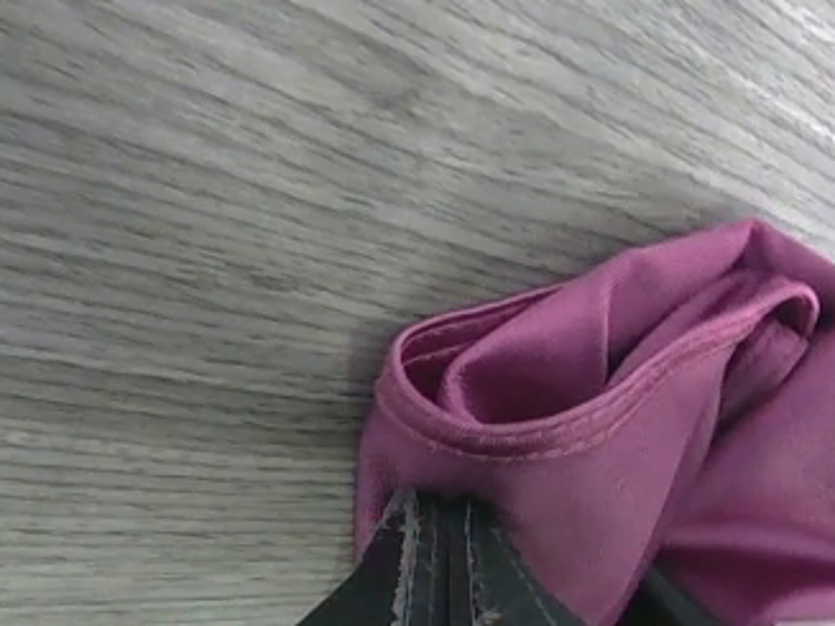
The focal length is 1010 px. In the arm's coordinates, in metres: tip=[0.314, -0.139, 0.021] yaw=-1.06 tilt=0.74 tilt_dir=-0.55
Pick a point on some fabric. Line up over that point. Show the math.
Fabric: at (688, 410)
Spot straight below the gripper: (407, 484)
Gap right in the picture ≈ 0.037 m
Gap up in the picture ≈ 0.010 m
Picture right, in the arm's axes = (cos(yaw), sin(yaw)) = (cos(-1.06), sin(-1.06)) = (0.489, -0.872)
Picture up, in the arm's axes = (-sin(yaw), cos(yaw)) = (0.872, 0.489)
Move = gap right × picture right + gap up × picture up = 0.037 × (0.489, -0.872) + 0.010 × (0.872, 0.489) = (0.027, -0.027) m
New position = tip + move = (0.314, -0.139) + (0.027, -0.027) = (0.341, -0.166) m
Distance to move = √(0.027² + (-0.027)²) = 0.038 m
Lined up before moving (within 0.02 m)? 0.038 ≥ 0.02, so no
